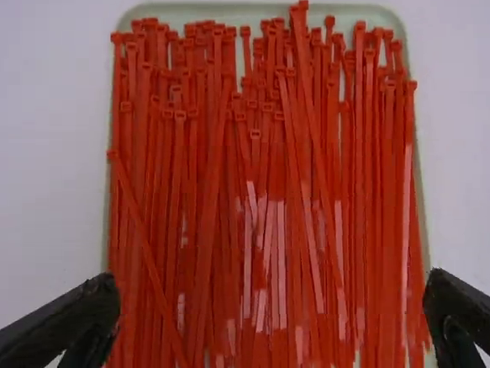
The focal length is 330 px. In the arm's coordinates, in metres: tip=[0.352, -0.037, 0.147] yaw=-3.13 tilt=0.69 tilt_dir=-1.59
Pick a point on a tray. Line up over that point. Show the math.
Tray: at (246, 8)
Spot straight below the gripper: (266, 261)
Offset right in the picture ≈ -0.019 m
Offset up in the picture ≈ 0.228 m
Picture right, in the arm's axes = (cos(yaw), sin(yaw)) = (cos(-3.13), sin(-3.13)) = (-1.000, -0.012)
Picture up, in the arm's axes = (-sin(yaw), cos(yaw)) = (0.012, -1.000)
Move = offset right × picture right + offset up × picture up = -0.019 × (-1.000, -0.012) + 0.228 × (0.012, -1.000) = (0.022, -0.228) m
New position = tip + move = (0.352, -0.037) + (0.022, -0.228) = (0.374, -0.265) m
Distance to move = √(0.022² + (-0.228)²) = 0.229 m
Lined up already (within 0.02 m)? 0.229 ≥ 0.02, so no
